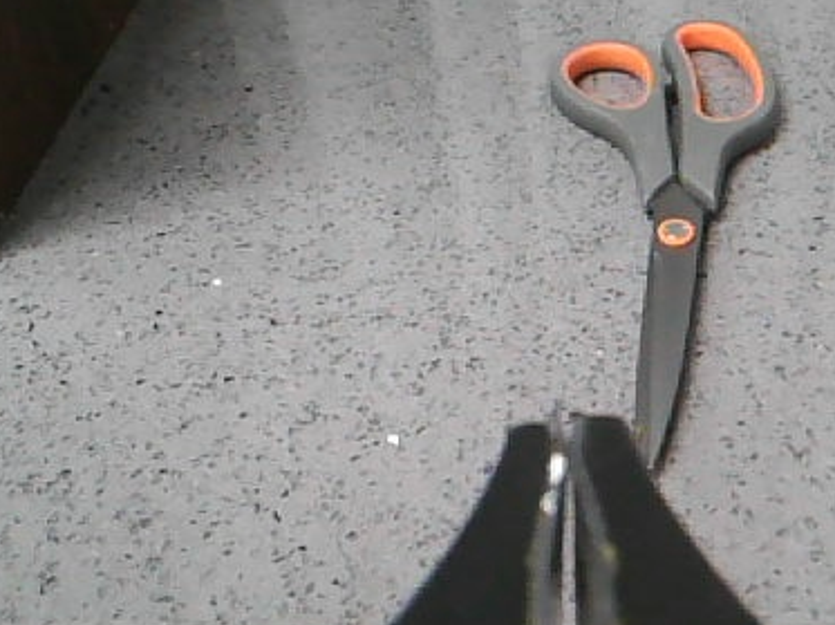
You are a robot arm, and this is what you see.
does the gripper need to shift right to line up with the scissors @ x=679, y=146 yes
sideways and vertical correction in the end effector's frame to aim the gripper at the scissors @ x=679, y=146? 4.0 cm right, then 3.8 cm down
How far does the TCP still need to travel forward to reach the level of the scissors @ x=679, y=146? roughly 24.1 cm
